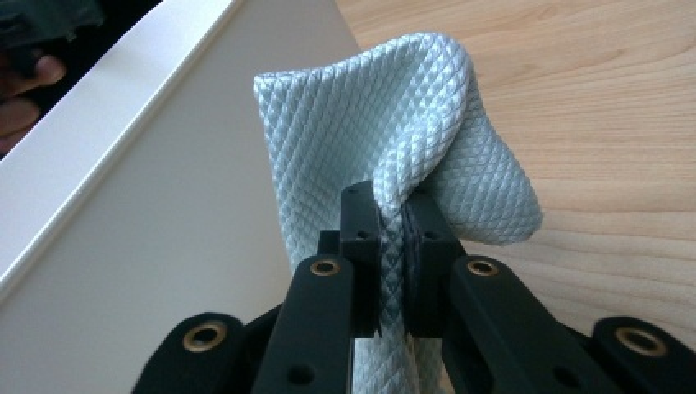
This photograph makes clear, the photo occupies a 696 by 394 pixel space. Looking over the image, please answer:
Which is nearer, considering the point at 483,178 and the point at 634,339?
the point at 634,339

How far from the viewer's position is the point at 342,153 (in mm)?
98

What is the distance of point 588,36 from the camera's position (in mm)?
230

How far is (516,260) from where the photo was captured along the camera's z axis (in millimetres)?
175

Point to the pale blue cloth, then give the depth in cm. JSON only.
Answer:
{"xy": [394, 123], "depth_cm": 9.9}

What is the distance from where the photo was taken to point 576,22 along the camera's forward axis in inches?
9.56

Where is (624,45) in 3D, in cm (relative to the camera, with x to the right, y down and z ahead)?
(16.6, -9.1, 21.3)

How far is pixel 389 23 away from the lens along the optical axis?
381 mm

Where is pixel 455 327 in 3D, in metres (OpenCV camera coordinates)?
(0.022, 0.027, 0.073)

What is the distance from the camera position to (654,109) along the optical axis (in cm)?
18.2

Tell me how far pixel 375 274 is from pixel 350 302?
17 millimetres

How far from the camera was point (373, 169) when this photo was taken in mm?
107

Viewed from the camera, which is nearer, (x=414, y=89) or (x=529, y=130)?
(x=414, y=89)

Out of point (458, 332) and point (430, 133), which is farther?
point (430, 133)

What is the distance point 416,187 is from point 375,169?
0.51 inches

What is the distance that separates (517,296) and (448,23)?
0.321 m

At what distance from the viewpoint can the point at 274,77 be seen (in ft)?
0.288

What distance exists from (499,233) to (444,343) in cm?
5.0
